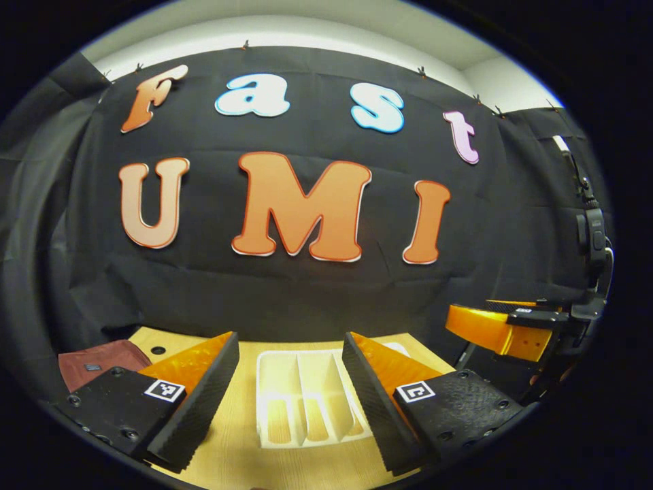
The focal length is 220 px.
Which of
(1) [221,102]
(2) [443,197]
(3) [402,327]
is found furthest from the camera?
(3) [402,327]

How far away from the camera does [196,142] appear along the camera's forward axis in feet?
1.55

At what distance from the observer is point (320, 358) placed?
17.84 inches

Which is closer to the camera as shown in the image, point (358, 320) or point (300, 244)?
point (300, 244)

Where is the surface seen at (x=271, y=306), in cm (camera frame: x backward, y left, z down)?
(-66.0, 17.2, 22.7)

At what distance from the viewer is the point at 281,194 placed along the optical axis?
551 millimetres

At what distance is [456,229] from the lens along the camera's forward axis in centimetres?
71.3

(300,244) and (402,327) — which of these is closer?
(300,244)

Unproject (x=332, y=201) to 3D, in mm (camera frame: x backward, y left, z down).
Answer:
(-587, -18, -134)

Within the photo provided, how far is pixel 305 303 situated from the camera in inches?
26.81

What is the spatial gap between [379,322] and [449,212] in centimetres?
53.7

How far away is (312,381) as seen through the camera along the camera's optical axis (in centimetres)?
45.0

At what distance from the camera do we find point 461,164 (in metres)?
0.70

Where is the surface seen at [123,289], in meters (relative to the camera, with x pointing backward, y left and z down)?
(-0.525, 0.740, 0.189)

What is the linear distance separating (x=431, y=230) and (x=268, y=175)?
1.810 feet

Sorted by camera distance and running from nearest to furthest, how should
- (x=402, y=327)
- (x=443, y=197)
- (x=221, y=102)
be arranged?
(x=221, y=102) → (x=443, y=197) → (x=402, y=327)

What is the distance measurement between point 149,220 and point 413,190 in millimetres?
832

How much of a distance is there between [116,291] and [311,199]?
2.685 feet

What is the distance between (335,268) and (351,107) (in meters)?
0.58

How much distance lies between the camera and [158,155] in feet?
1.48

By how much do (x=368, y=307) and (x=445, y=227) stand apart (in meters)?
0.42

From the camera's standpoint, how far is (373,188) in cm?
61.4
